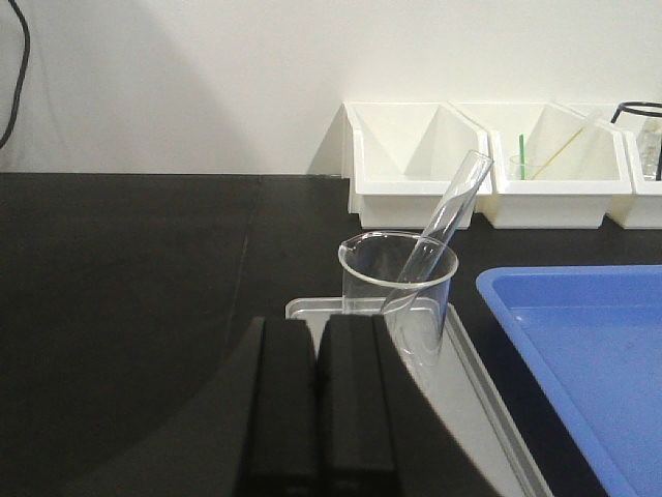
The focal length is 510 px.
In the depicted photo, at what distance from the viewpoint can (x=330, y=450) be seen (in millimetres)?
73

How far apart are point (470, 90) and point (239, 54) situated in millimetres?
339

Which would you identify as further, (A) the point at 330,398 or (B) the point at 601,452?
(B) the point at 601,452

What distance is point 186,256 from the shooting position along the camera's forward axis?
1.765ft

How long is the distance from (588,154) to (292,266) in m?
0.40

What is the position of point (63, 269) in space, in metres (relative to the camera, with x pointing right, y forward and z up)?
(-0.255, 0.508, -0.040)

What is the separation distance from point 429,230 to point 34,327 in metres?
0.33

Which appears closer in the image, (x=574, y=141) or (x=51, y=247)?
(x=51, y=247)

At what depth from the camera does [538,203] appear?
0.60 meters

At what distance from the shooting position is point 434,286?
1.018 feet

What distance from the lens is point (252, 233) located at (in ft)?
1.95

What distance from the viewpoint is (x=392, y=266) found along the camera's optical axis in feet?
1.21

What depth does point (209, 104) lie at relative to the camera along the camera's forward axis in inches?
29.51

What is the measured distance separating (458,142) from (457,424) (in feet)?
1.33

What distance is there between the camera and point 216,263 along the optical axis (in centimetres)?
52.5

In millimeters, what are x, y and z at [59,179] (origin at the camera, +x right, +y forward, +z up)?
(-380, 745, 72)

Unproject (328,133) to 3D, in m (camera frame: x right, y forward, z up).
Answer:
(0.010, 0.773, 0.146)

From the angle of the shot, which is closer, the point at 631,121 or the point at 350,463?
the point at 350,463

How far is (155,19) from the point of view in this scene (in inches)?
27.57

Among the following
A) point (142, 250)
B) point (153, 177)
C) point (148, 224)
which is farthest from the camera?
point (153, 177)

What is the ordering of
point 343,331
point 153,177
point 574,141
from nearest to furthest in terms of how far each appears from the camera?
1. point 343,331
2. point 574,141
3. point 153,177

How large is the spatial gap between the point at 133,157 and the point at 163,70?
14.1 centimetres

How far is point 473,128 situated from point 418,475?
0.59 metres
